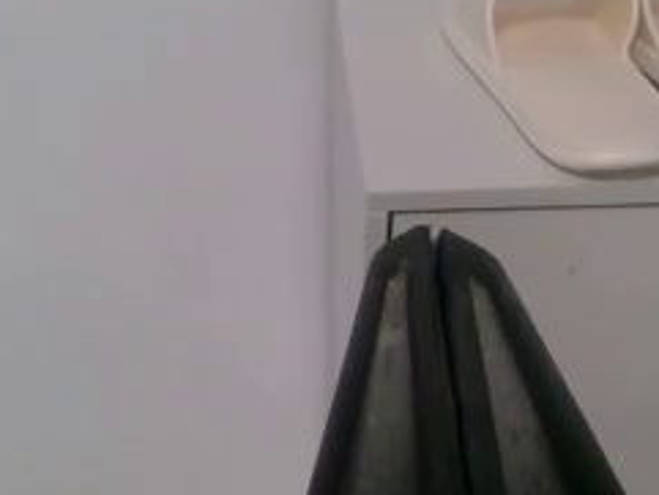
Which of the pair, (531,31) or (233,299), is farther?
(233,299)

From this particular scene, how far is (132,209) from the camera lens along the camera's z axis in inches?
25.07

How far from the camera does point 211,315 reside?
0.693 metres

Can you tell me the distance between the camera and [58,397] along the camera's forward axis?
0.731 m

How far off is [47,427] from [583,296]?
0.526 m

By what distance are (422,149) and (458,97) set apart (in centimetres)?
5.3

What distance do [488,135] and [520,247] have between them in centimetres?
5.0

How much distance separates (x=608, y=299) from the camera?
373 mm

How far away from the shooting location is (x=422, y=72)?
41.7cm

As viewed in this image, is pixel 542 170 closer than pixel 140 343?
Yes

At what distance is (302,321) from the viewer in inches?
27.60

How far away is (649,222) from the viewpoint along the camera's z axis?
35.3cm

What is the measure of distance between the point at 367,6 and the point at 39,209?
28.3cm

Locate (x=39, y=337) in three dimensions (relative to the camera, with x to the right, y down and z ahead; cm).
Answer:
(-22.3, 7.0, 69.5)

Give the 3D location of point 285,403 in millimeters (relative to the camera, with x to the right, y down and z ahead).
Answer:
(-36, 131, 749)

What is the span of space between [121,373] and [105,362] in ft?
0.056

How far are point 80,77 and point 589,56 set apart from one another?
12.94 inches

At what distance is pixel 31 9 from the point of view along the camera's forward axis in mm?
555

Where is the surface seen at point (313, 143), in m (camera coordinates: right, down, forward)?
(-0.011, -0.070, 0.616)

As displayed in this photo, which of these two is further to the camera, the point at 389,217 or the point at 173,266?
the point at 173,266

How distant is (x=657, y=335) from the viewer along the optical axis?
0.390 meters
